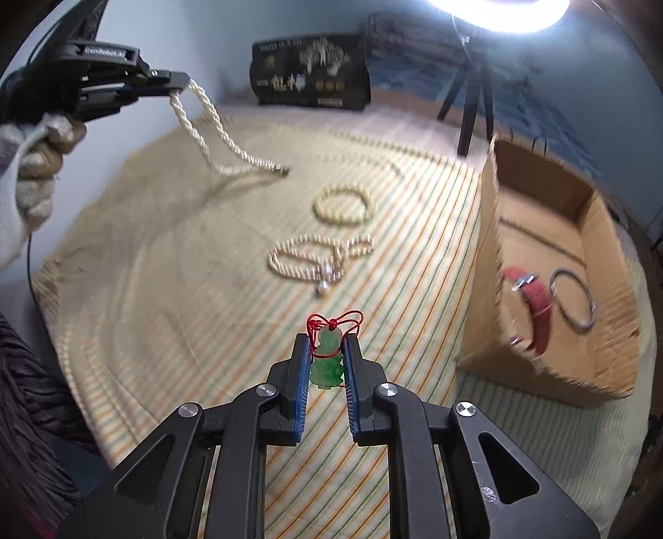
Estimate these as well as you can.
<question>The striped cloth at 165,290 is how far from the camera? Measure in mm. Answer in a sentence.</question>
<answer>The distance from the camera to the striped cloth at 165,290 is 209 millimeters.</answer>
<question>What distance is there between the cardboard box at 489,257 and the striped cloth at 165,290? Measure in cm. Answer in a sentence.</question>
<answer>Measured in 3D, the distance from the cardboard box at 489,257 to the striped cloth at 165,290 is 27.3 centimeters.</answer>
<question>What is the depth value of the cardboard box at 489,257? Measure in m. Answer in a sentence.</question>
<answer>The estimated depth of the cardboard box at 489,257 from the camera is 0.150 meters.</answer>
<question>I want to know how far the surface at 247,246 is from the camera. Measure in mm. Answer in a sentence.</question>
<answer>The estimated depth of the surface at 247,246 from the camera is 227 millimeters.</answer>
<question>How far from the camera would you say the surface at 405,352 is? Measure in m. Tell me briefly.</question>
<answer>The surface at 405,352 is at a depth of 0.166 meters.</answer>
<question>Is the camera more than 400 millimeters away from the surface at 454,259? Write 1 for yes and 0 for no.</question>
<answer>0</answer>
